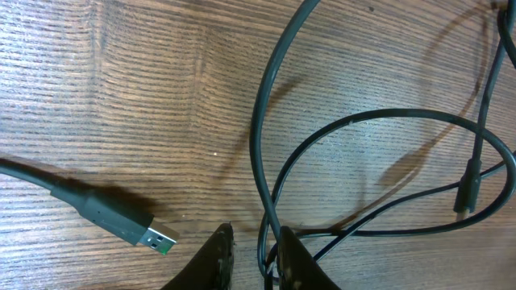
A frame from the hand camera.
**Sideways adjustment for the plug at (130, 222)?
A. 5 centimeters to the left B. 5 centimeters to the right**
A

